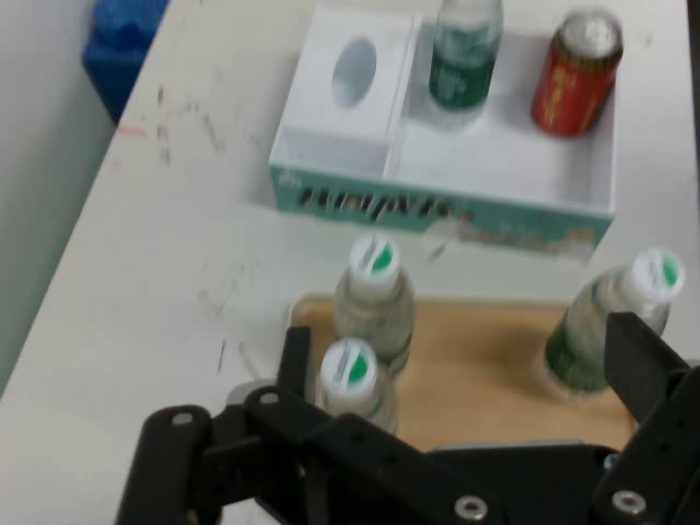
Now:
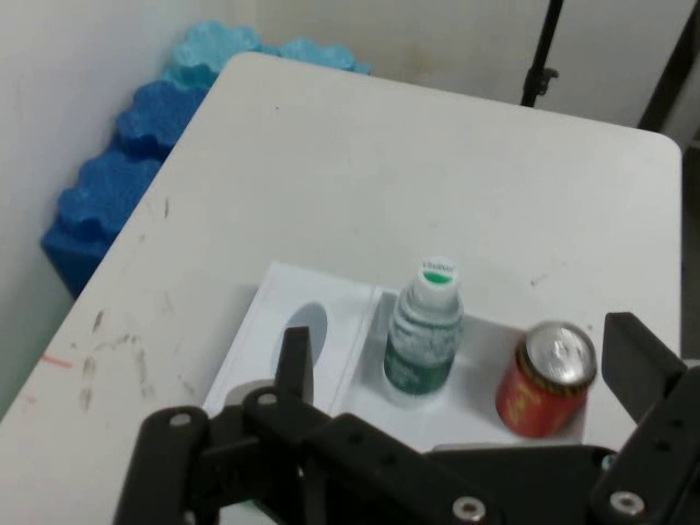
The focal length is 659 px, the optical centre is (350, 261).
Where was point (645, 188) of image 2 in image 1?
out of view
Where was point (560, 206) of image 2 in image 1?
out of view
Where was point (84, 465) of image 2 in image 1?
[178, 206]
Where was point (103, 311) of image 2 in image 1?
[163, 88]
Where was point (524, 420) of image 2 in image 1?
[559, 115]
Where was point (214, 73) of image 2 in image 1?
out of view
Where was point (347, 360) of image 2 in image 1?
[398, 79]
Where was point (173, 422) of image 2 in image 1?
on the gripper
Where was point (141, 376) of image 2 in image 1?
[211, 135]
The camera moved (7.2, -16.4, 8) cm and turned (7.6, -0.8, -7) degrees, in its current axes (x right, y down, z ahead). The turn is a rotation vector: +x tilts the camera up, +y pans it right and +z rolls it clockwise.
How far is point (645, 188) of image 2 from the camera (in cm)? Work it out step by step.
Same point in image 1: out of view, so can't triangulate
Depth ≈ 78.0 cm
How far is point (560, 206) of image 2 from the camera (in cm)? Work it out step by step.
Same point in image 1: out of view, so can't triangulate
Depth ≈ 76.2 cm
